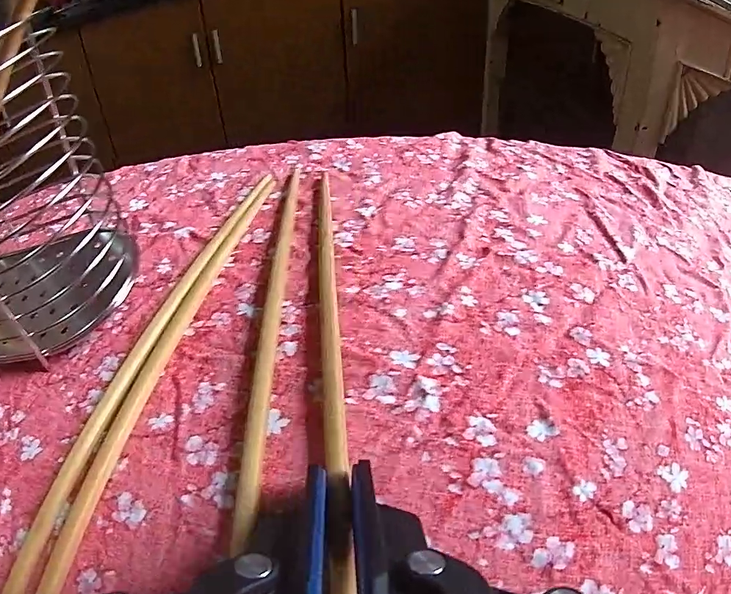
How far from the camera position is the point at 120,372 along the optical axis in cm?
14.9

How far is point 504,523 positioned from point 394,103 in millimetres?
1348

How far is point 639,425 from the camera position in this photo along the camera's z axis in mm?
137

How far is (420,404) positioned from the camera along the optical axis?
14.6 centimetres

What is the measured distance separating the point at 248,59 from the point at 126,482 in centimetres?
129.1

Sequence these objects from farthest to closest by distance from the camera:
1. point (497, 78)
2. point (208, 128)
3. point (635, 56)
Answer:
point (208, 128) → point (497, 78) → point (635, 56)

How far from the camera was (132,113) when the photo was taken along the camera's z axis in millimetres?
1192

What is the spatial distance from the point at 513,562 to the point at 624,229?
0.202 metres

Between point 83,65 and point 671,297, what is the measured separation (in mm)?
1486

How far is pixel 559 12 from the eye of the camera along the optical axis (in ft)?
2.168

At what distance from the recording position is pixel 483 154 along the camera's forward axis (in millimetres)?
286

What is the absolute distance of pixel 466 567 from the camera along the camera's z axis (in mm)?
71

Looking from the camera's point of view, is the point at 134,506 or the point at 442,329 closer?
the point at 134,506

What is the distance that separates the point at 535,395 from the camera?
0.149 meters

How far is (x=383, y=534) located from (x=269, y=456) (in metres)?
0.058

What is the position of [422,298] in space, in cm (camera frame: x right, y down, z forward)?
(2.3, 0.0, 18.3)

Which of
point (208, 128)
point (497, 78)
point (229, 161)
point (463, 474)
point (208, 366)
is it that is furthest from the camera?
point (208, 128)

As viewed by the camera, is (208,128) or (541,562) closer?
(541,562)

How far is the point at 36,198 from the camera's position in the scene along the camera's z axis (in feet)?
0.915

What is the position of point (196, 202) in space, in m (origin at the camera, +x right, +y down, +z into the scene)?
(-0.095, -0.057, 0.244)

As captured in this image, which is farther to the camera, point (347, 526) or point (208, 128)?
point (208, 128)

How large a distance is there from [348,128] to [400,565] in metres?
1.393

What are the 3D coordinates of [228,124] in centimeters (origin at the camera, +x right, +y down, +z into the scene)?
(-40.8, -54.3, 127.8)
